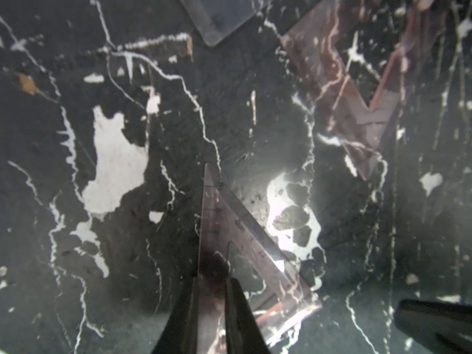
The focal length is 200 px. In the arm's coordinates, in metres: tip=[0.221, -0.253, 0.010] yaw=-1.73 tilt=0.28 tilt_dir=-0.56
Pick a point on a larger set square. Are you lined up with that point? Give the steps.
Larger set square: pixel (321, 77)
Spot straight below the gripper: (212, 286)
Gap right in the image ≈ 0.044 m
Gap up in the image ≈ 0.089 m
Image right, in the arm's axes = (cos(yaw), sin(yaw)) = (cos(-1.73), sin(-1.73)) = (-0.159, -0.987)
Image up, in the arm's axes = (-sin(yaw), cos(yaw)) = (0.987, -0.159)
Move = gap right × image right + gap up × image up = 0.044 × (-0.159, -0.987) + 0.089 × (0.987, -0.159) = (0.081, -0.058) m
Goal = tip + move = (0.221, -0.253) + (0.081, -0.058) = (0.302, -0.311) m
Length of the move = √(0.081² + (-0.058)²) = 0.100 m
Lined up (within 0.02 m)? 0.100 ≥ 0.02, so no
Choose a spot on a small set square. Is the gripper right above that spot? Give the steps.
Small set square: pixel (243, 236)
Spot straight below the gripper: (212, 286)
Gap right in the image ≈ 0.014 m
Gap up in the image ≈ 0.025 m
Image right, in the arm's axes = (cos(yaw), sin(yaw)) = (cos(-1.73), sin(-1.73)) = (-0.159, -0.987)
Image up, in the arm's axes = (-sin(yaw), cos(yaw)) = (0.987, -0.159)
Move = gap right × image right + gap up × image up = 0.014 × (-0.159, -0.987) + 0.025 × (0.987, -0.159) = (0.022, -0.018) m
Goal = tip + move = (0.221, -0.253) + (0.022, -0.018) = (0.243, -0.271) m
Length of the move = √(0.022² + (-0.018)²) = 0.028 m
Lined up (within 0.02 m)? 0.028 ≥ 0.02, so no
